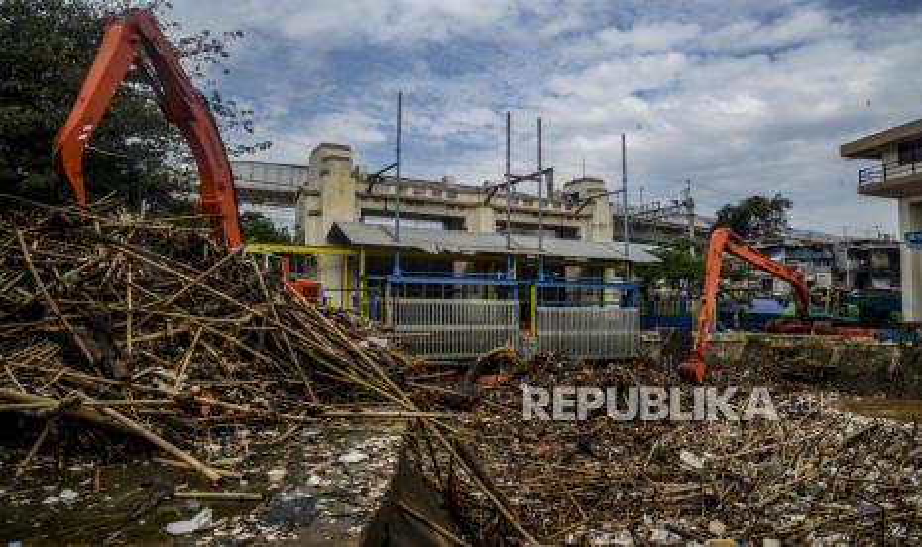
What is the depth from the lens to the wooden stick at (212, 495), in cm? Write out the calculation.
Edge pixels: (173, 494), (262, 497)
Actual span across the line of sight ≈ 38.3 cm
Apparent span = √((262 - 173)² + (497 - 494)²) = 89 px
Focal length ≈ 600 px
Depth = focal length × actual span / apparent span = 600 × 38.3 / 89 = 258.2 cm
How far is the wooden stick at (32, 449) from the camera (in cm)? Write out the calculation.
Edge pixels: (52, 421), (16, 475)
Actual span across the line of sight ≈ 32.0 cm
Apparent span = √((52 - 16)² + (475 - 421)²) = 65 px
Depth = focal length × actual span / apparent span = 600 × 32.0 / 65 = 295.4 cm
